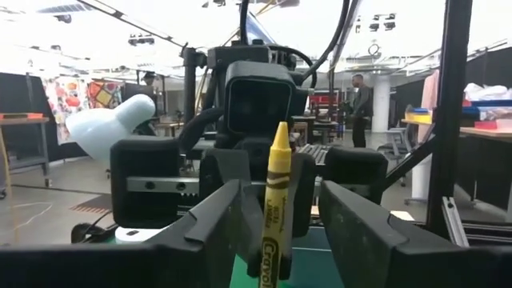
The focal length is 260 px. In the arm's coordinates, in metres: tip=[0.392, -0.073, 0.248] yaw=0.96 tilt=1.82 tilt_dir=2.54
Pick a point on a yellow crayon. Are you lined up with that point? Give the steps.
Yellow crayon: pixel (280, 158)
Where the gripper would land if lowered vertically: (279, 248)
Offset right in the picture ≈ -0.002 m
Offset up in the picture ≈ -0.008 m, ignoring height (the point only appears above the landing spot because of the viewpoint)
Picture right, in the arm's axes = (cos(yaw), sin(yaw)) = (cos(0.96), sin(0.96)) = (0.574, 0.819)
Picture up, in the arm's axes = (-sin(yaw), cos(yaw)) = (-0.819, 0.574)
Move = offset right * picture right + offset up * picture up = -0.002 * (0.574, 0.819) + (-0.008) * (-0.819, 0.574) = (0.005, -0.006) m
Goal = tip + move = (0.392, -0.073) + (0.005, -0.006) = (0.397, -0.079) m
Distance to move = sqrt(0.005^2 + (-0.006)^2) = 0.008 m
Lined up (within 0.02 m)? 0.008 < 0.02, so yes
